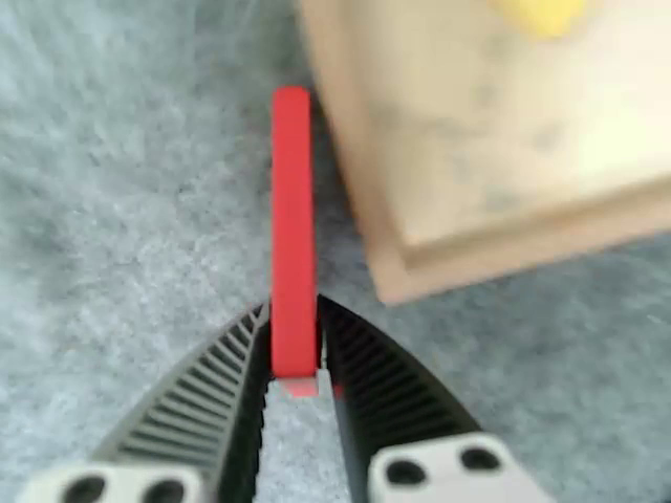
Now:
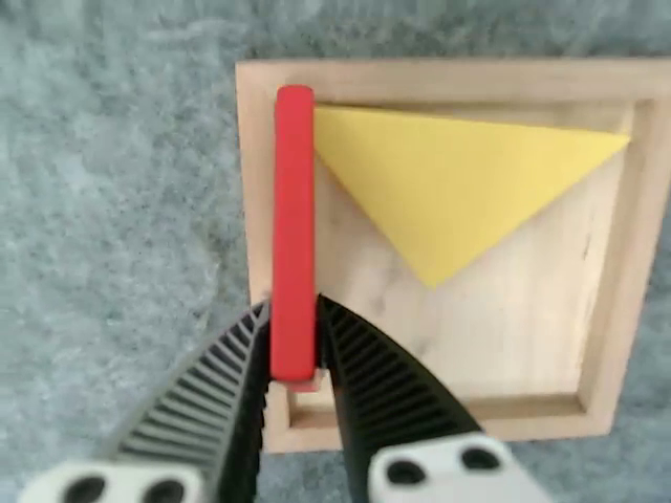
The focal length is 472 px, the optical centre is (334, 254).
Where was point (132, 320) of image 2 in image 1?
[205, 186]
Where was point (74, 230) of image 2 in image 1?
[113, 91]
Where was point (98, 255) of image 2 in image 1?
[146, 116]
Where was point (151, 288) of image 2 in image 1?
[214, 143]
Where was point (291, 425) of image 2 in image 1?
[408, 265]
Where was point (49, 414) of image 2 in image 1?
[152, 314]
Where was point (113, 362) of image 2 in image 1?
[199, 240]
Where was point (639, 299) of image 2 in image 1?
out of view
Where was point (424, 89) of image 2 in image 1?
out of view
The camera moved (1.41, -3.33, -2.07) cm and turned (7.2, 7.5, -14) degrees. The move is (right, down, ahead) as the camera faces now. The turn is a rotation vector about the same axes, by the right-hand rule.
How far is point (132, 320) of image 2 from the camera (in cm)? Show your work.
In image 1: (205, 186)
Lens distortion: small
With the camera's turn undone = (205, 186) rotated by (-7.2, -7.5, 14) degrees = (153, 206)
Parallax in y = 206 − 320 = -114 px
Pixels from centre = 206 − 254 = -48 px
Depth = (focal length × move down − pixels from centre × move ahead) ÷ parallax = (472 × (-3.33) − (-48) × (-2.07)) ÷ (-114) = (-1571.76 − 99.36) ÷ (-114) = -1671.12 ÷ (-114) = 14.7 cm
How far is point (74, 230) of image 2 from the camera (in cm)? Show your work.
In image 1: (113, 91)
Lens distortion: small
With the camera's turn undone = (113, 91) rotated by (-7.2, -7.5, 14) degrees = (86, 90)
Parallax in y = 90 − 230 = -140 px
Pixels from centre = 90 − 254 = -164 px
Depth = (focal length × move down − pixels from centre × move ahead) ÷ parallax = (472 × (-3.33) − (-164) × (-2.07)) ÷ (-140) = (-1571.76 − 339.48) ÷ (-140) = -1911.24 ÷ (-140) = 13.7 cm
